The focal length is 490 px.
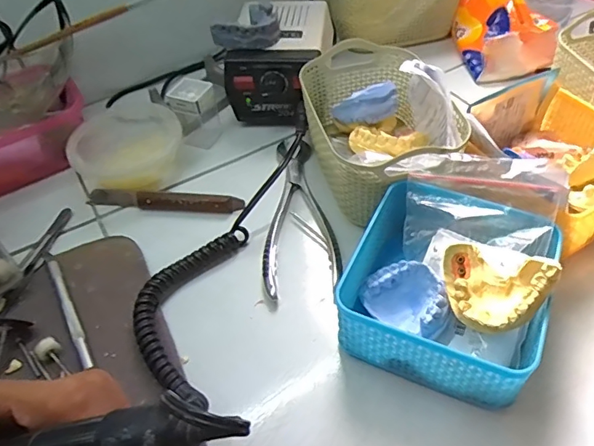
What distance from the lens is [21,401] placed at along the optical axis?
25.8 cm

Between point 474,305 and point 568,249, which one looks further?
point 568,249

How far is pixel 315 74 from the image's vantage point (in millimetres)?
481

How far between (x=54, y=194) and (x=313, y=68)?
279 millimetres

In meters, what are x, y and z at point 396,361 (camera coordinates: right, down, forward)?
(0.068, 0.095, 0.329)

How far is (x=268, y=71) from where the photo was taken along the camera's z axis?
0.49m

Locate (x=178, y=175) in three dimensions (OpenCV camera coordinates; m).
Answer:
(-0.118, -0.048, 0.504)

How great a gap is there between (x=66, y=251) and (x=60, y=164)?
0.361ft

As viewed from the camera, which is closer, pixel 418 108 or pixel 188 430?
pixel 188 430

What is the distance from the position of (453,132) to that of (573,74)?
0.556 ft

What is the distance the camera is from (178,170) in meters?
0.51

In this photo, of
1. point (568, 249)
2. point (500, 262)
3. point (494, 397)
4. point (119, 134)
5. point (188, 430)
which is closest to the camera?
point (188, 430)

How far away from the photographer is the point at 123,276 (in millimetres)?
422

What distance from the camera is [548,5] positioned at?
0.58 m

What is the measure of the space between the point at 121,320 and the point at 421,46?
0.48 m

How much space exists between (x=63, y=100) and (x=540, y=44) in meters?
0.52

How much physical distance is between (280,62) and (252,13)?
64 millimetres

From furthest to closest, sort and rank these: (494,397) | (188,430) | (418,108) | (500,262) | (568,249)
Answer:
(418,108)
(568,249)
(500,262)
(494,397)
(188,430)

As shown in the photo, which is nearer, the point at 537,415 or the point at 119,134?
the point at 537,415

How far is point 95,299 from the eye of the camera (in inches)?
16.16

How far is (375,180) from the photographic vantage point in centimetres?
37.5

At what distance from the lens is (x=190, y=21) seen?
2.222ft

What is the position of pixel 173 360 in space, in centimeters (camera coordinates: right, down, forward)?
(-8.8, 9.9, 36.3)
